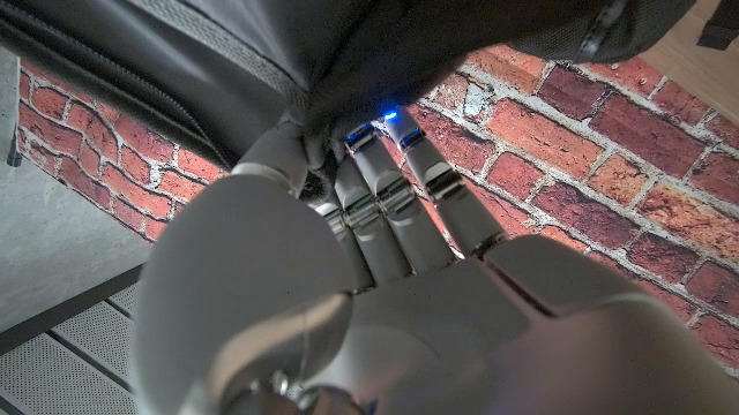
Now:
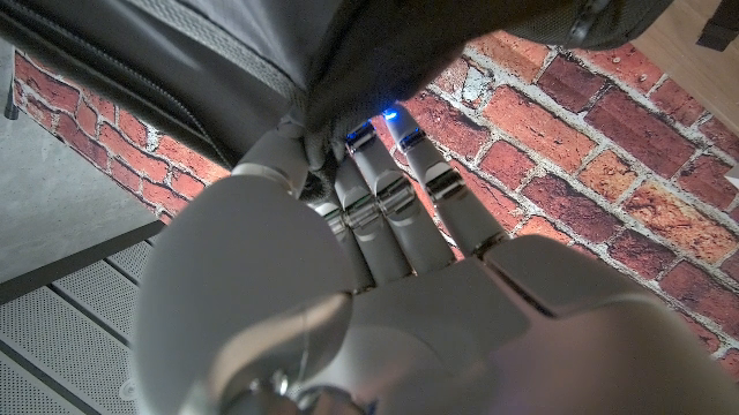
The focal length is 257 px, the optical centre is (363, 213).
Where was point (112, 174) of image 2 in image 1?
[114, 213]
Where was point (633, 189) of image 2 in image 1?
[645, 191]
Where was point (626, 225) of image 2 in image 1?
[643, 228]
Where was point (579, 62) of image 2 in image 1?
[577, 71]
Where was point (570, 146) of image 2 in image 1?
[578, 153]
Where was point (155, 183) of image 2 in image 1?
[157, 220]
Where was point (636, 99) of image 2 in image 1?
[639, 102]
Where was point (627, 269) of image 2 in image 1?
[649, 273]
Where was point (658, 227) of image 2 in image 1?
[676, 228]
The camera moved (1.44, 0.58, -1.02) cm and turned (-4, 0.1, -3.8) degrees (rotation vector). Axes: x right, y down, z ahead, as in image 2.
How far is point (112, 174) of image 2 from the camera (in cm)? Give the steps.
Match in image 1: (114, 213)
Lens distortion: small
Without the rotation = (114, 213) rotated by (4, -0.1, 3.8) degrees = (113, 178)
Disparity in y = 178 - 174 = 4 px, too small to triangulate
Depth ≈ 64.4 cm
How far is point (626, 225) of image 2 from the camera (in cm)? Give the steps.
Match in image 1: (643, 228)
Lens distortion: small
Without the rotation = (643, 228) rotated by (4, -0.1, 3.8) degrees = (640, 228)
Disparity in x = 640 - 626 = 14 px
Pixels from centre = 640 - 363 = 277 px
Depth = (focal length × move right - pixels from centre × move ahead) / disparity = (257 × 1.44 - 277 × (-1.02)) / 14 = (370.08 - (-282.54)) / 14 = 652.62 / 14 = 46.6 cm
